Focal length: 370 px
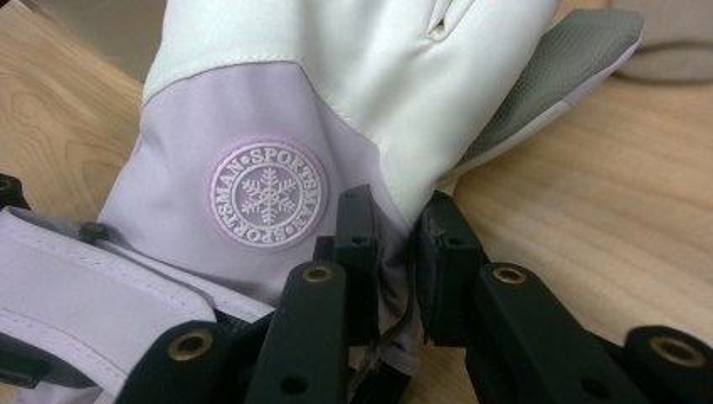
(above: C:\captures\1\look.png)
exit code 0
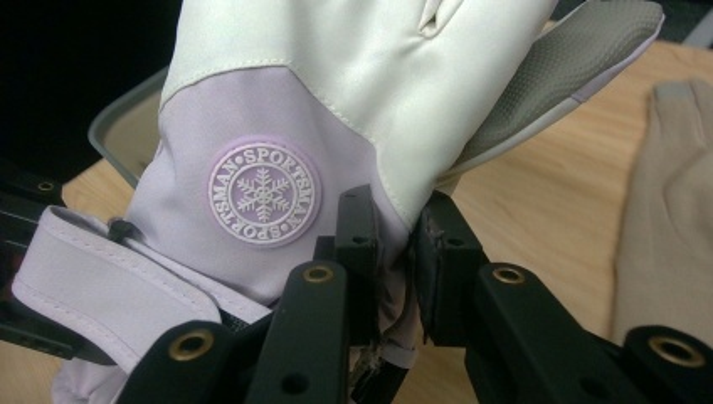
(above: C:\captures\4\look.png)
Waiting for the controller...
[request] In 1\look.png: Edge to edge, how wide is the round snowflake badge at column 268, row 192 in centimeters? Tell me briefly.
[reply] Looks like 2.8 centimeters.
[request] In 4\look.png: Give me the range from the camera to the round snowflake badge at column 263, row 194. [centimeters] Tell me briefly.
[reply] Maybe 8.9 centimeters.
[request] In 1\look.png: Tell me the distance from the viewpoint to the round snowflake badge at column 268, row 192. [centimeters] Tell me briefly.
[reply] Depth: 8.9 centimeters.
